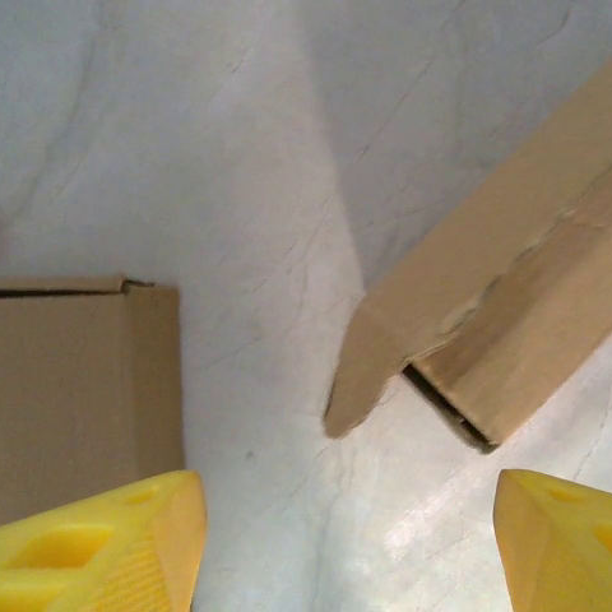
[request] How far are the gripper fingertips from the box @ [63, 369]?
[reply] 18.0 centimetres.
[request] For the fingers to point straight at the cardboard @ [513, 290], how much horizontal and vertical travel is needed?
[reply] Right 3.8 centimetres and up 2.6 centimetres.
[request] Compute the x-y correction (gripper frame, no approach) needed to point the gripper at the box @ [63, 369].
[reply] Left 12.6 centimetres and down 4.9 centimetres.
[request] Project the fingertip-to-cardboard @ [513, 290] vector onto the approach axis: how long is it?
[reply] 3.7 centimetres.
